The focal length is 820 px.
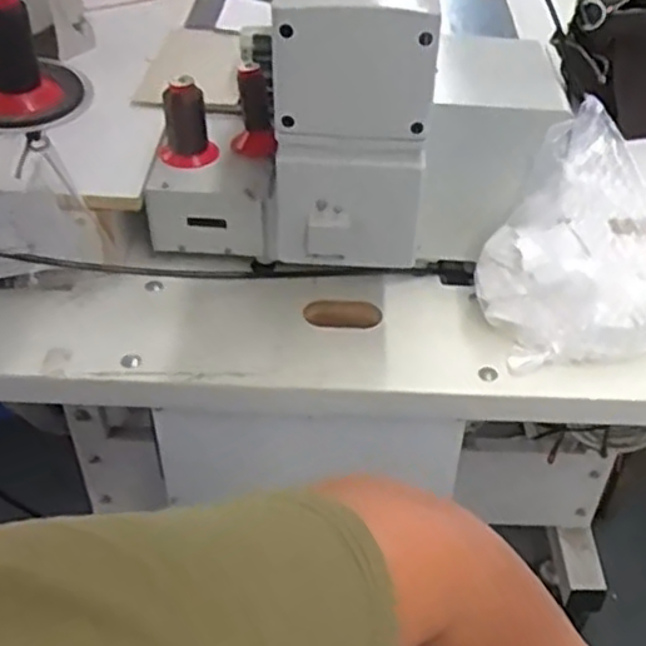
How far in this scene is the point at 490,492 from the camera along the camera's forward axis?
1300 mm

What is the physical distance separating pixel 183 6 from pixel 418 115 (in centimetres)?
76.0

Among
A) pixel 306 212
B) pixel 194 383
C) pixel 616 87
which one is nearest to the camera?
pixel 306 212

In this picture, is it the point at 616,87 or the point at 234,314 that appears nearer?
the point at 234,314

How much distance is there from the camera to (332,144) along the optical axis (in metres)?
0.756

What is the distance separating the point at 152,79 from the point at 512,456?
0.755m

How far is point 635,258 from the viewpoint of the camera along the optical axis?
87.8cm

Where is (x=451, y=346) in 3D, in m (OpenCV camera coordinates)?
(0.143, 0.026, 0.912)

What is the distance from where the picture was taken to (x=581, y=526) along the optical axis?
1350 mm

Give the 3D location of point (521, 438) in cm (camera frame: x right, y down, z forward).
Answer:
(30.7, 17.9, 125.1)

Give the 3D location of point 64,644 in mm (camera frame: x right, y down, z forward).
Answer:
(-57, 71, 184)

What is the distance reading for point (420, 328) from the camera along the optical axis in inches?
37.00

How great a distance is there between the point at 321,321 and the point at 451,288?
169 millimetres

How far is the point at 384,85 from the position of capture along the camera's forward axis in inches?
27.96

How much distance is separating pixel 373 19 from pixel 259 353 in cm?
39.2

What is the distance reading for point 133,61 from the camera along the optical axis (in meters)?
1.246

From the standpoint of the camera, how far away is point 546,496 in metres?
1.316

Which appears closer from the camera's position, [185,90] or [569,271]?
[569,271]

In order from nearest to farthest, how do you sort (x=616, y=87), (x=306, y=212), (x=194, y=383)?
(x=306, y=212), (x=194, y=383), (x=616, y=87)

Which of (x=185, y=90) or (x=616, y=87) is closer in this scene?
(x=185, y=90)

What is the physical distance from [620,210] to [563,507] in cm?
59.7

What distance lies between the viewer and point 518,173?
89.6 cm

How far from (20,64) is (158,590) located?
674 millimetres
